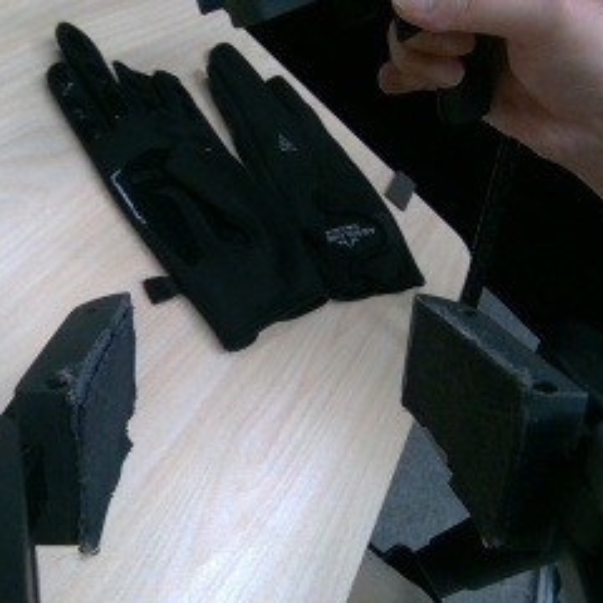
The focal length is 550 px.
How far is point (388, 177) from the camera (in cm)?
44.7
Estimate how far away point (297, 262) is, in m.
0.311
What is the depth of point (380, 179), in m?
0.437
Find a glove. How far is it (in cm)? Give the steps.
Location: (292, 154)
Endpoints: (226, 46), (385, 293)
Size in pixels = sqrt((385 - 226)^2 + (293 - 46)^2) = 294 px
True size ≈ 21.4 cm
Depth = focal length * true size / size in pixels = 550 * 21.4 / 294 = 40.0 cm
